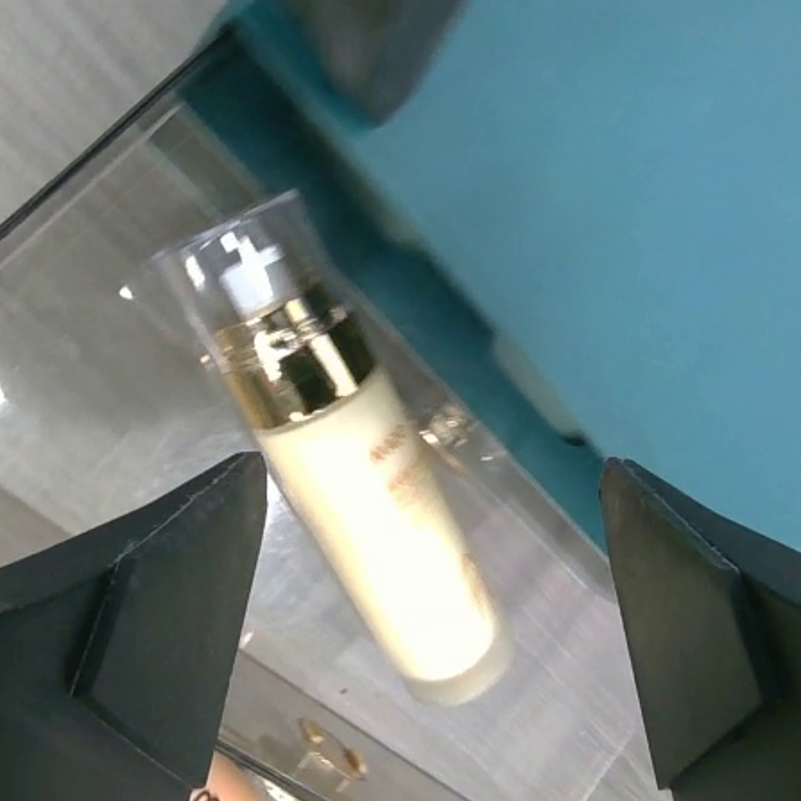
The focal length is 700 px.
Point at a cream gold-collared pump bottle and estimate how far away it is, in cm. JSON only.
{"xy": [319, 404], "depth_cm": 19.0}
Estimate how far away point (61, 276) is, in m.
0.27
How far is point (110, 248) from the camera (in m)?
0.28
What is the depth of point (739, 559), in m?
0.09
